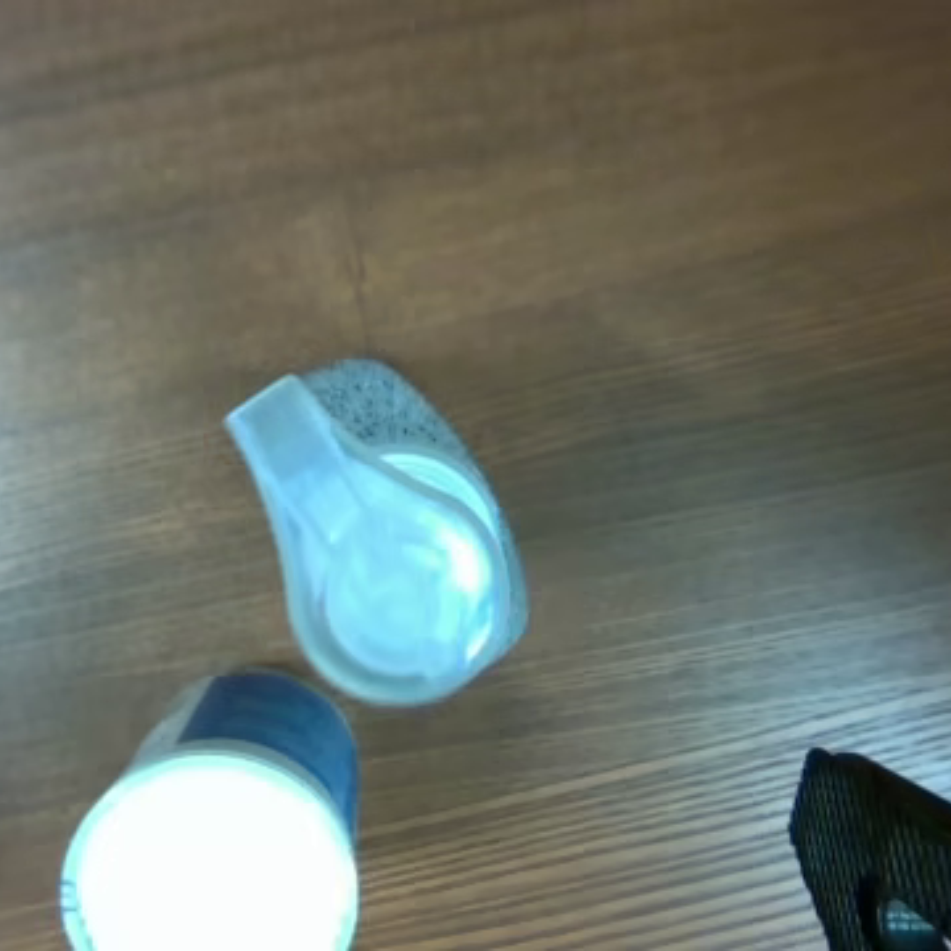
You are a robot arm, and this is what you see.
fingertip-to-white cap at 212,859 displacement (cm; count right and up and forward as positive): (-5.3, -12.0, 9.4)
